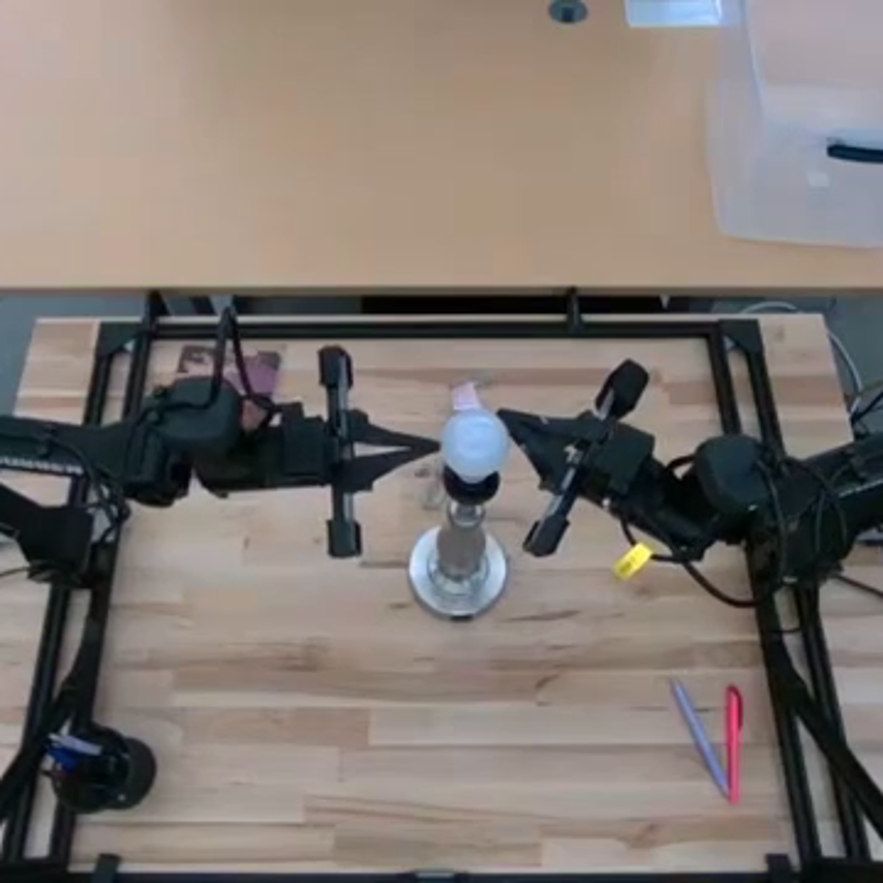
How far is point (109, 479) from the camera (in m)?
0.674
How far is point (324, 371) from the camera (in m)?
0.659
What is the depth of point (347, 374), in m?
0.714
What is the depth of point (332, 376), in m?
0.658
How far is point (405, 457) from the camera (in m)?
0.667
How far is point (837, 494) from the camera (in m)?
0.665
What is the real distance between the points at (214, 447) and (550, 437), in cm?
28.8
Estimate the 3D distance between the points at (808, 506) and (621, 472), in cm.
19.1
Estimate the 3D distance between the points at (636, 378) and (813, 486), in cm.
17.9
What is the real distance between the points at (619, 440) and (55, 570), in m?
0.668
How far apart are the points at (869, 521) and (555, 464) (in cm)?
40.5
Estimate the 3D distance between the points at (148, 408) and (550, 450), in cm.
33.1
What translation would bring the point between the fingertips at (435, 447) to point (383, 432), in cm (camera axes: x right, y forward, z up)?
-4.4, -0.6, 1.3
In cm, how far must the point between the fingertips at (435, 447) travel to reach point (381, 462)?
4.8
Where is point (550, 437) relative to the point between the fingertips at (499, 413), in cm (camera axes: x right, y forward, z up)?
4.6, 0.4, -2.2
